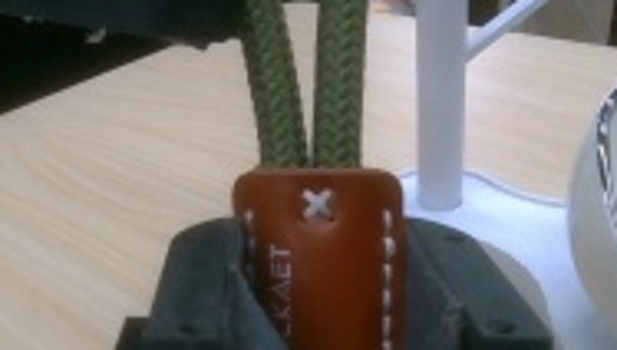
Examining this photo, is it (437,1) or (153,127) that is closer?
(437,1)

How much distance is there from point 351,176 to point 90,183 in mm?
344

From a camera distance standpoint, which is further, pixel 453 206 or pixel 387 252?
pixel 453 206

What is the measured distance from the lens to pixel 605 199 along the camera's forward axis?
0.659ft

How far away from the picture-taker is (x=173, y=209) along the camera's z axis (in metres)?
0.37

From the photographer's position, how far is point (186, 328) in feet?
0.23

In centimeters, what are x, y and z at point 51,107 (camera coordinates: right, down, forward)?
(-18.6, -4.9, 50.8)

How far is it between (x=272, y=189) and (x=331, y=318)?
0.65 inches

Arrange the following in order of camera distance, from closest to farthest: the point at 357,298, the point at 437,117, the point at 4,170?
the point at 357,298, the point at 437,117, the point at 4,170

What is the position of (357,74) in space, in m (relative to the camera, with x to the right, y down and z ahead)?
(0.006, -0.012, 0.085)

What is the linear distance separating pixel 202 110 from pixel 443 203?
0.21m

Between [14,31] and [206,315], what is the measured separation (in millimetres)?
568

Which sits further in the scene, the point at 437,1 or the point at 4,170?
the point at 4,170

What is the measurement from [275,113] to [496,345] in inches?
1.43

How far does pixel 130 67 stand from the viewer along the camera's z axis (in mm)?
564

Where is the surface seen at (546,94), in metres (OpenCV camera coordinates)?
(0.146, -0.049, 0.463)

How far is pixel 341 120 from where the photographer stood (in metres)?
0.09

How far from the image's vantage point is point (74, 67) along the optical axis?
0.59m

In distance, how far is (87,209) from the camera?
37.7 centimetres

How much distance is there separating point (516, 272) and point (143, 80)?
0.34m

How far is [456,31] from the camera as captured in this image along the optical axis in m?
0.29

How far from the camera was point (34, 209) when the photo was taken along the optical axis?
381 millimetres

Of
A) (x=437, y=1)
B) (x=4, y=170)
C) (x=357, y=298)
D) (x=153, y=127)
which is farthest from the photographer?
(x=153, y=127)
